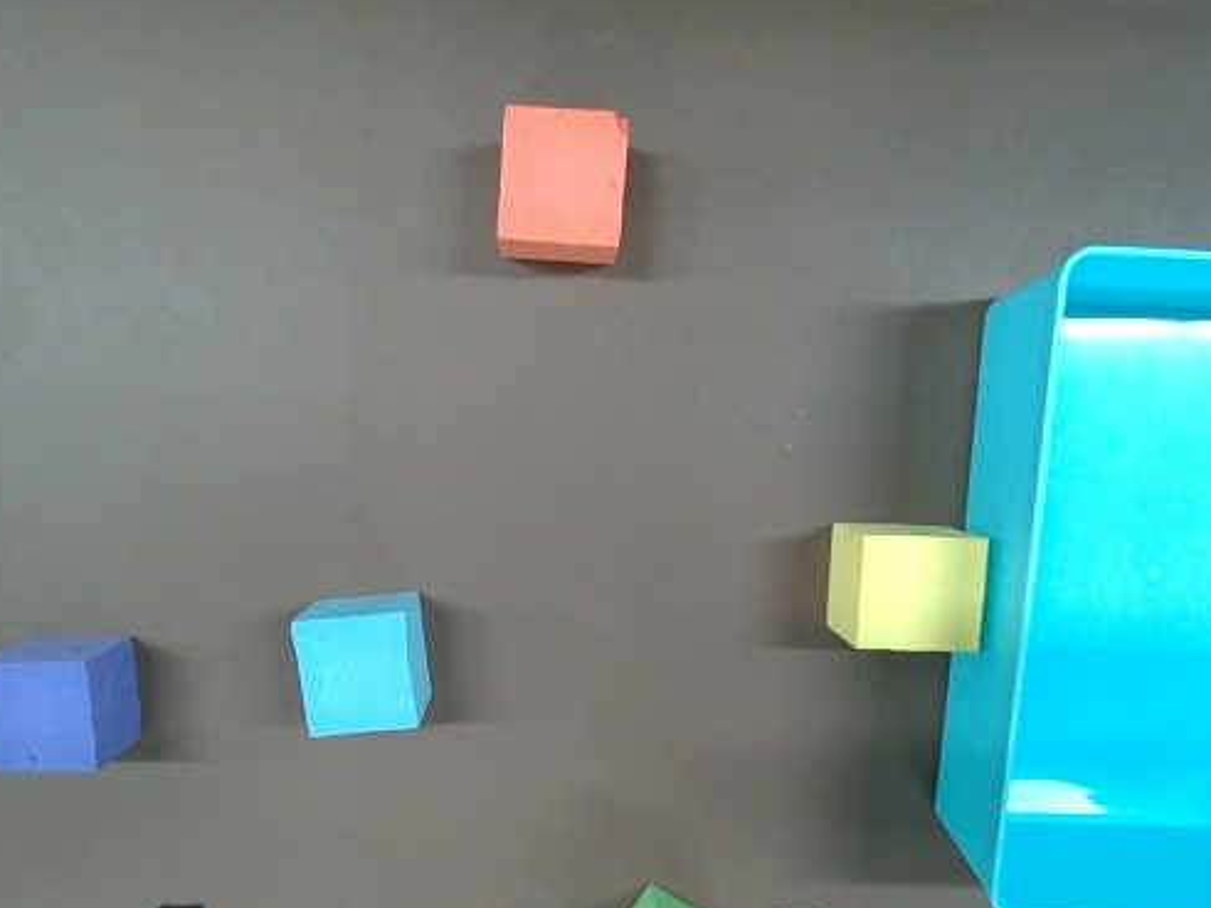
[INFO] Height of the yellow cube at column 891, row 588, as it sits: 6.4cm.
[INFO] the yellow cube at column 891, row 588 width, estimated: 7.7cm.
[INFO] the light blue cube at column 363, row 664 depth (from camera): 48.9cm.
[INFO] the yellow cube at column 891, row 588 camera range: 47.7cm.
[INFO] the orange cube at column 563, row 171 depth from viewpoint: 44.4cm.
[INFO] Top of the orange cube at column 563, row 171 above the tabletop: 6.6cm.
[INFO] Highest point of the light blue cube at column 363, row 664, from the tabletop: 5.9cm.
